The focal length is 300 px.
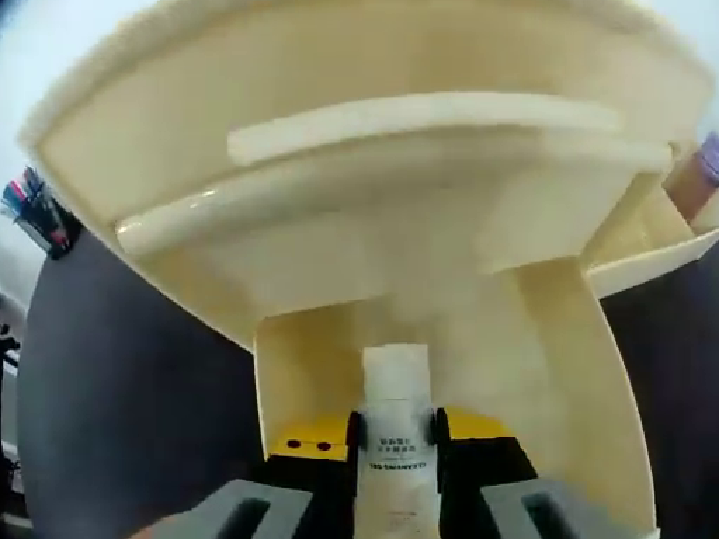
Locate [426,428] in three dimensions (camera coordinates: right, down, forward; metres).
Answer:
(0.024, 0.060, 0.099)

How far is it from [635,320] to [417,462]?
0.269m

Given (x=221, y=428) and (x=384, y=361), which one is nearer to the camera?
(x=384, y=361)

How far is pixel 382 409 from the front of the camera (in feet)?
0.335

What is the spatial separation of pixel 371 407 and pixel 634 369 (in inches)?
9.99

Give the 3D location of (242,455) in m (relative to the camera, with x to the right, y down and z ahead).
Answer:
(-0.098, 0.145, 0.190)

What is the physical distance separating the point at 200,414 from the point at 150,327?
0.400 ft

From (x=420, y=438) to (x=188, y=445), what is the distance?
221 mm

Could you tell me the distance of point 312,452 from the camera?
77mm

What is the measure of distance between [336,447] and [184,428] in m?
0.212

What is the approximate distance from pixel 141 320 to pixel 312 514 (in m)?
0.327

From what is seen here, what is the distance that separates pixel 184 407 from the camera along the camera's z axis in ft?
0.704

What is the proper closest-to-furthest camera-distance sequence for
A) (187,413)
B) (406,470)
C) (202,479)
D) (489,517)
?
(489,517), (406,470), (202,479), (187,413)

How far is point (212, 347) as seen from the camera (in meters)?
0.243

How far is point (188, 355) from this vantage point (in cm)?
24.2

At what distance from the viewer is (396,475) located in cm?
9.2

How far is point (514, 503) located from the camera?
0.042 m

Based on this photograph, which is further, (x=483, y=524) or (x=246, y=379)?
(x=246, y=379)

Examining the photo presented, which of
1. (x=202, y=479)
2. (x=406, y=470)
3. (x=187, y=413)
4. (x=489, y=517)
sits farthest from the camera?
(x=187, y=413)

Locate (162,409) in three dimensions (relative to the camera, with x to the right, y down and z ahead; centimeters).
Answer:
(-19.4, 12.9, 21.5)

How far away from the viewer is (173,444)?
0.196 meters

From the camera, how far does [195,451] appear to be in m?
0.192
